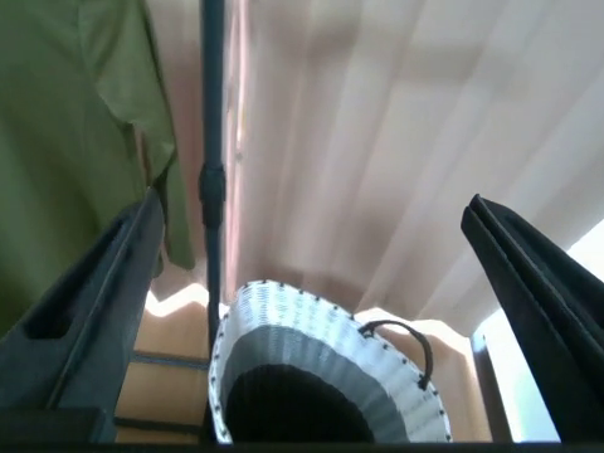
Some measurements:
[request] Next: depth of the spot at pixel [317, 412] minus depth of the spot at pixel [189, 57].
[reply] By about 38.3 centimetres.
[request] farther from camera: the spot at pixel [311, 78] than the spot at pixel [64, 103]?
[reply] Yes
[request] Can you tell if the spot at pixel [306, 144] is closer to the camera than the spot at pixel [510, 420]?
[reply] Yes
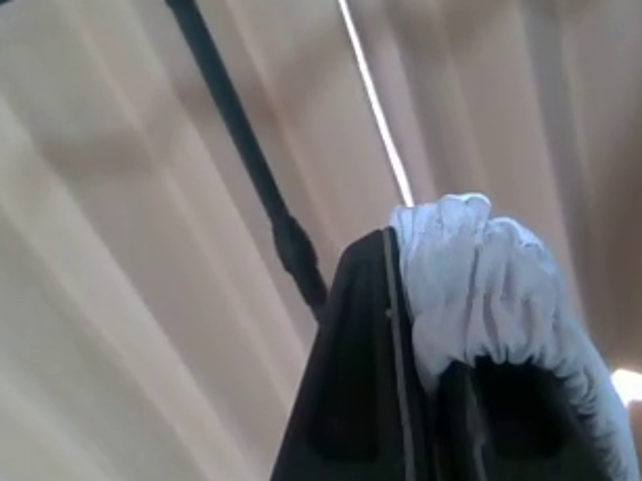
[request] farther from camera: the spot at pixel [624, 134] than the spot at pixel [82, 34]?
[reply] Yes
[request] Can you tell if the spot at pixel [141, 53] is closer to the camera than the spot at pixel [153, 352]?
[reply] Yes
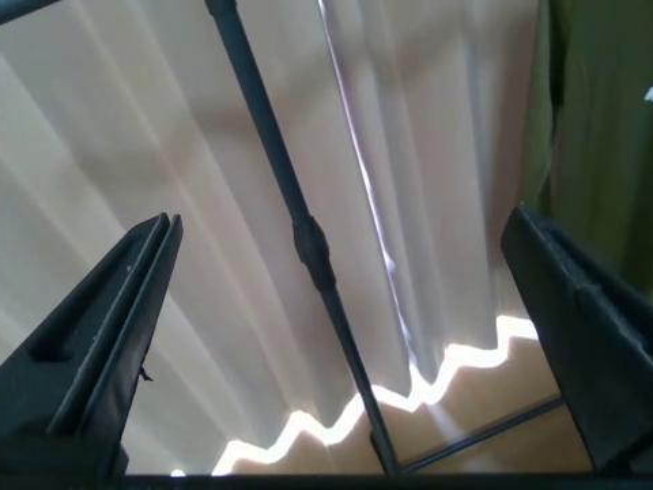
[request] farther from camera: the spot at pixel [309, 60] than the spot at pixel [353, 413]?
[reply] No
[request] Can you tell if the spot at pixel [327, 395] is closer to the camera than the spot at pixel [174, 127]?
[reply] No
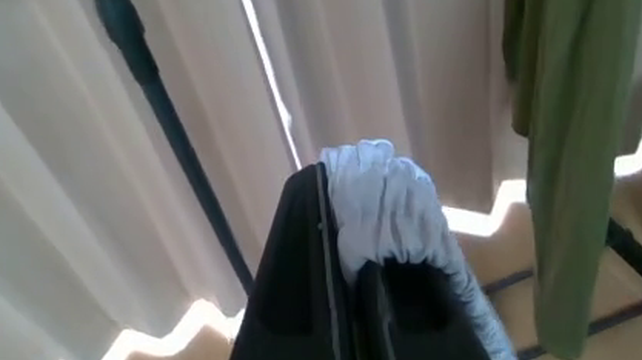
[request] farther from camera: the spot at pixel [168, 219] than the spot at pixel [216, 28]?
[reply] Yes
